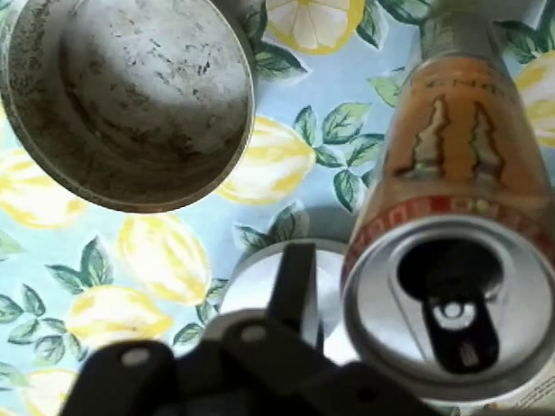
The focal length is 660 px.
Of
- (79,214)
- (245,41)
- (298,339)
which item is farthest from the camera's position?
(79,214)

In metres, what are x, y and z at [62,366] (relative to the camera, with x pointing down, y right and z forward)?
(0.136, -0.181, 0.608)

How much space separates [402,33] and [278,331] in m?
0.346

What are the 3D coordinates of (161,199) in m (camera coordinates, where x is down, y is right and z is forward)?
(-0.006, -0.077, 0.464)

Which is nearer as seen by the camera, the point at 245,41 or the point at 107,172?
the point at 245,41

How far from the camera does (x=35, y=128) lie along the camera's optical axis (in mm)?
463

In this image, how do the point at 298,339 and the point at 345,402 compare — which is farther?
the point at 298,339

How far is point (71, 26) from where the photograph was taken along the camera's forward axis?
0.472 m

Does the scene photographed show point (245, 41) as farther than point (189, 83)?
No

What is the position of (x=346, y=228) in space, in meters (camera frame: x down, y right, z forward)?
(0.015, 0.052, 0.491)

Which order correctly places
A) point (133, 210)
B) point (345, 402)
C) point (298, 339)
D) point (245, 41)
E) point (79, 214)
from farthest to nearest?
point (79, 214) > point (133, 210) > point (245, 41) > point (298, 339) > point (345, 402)

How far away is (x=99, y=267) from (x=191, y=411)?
459 millimetres

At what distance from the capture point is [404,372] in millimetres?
180

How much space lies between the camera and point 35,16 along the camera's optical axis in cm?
43.8

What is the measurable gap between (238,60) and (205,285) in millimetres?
186

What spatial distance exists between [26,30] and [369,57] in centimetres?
21.7

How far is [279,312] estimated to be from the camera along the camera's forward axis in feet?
0.423

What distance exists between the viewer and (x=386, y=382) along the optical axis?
9.3cm

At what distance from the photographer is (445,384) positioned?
0.582 feet

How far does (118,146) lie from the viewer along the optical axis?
50.1 centimetres

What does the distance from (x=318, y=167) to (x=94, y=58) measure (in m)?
0.172

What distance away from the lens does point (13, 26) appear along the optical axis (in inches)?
16.76

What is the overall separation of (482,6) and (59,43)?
0.940 ft
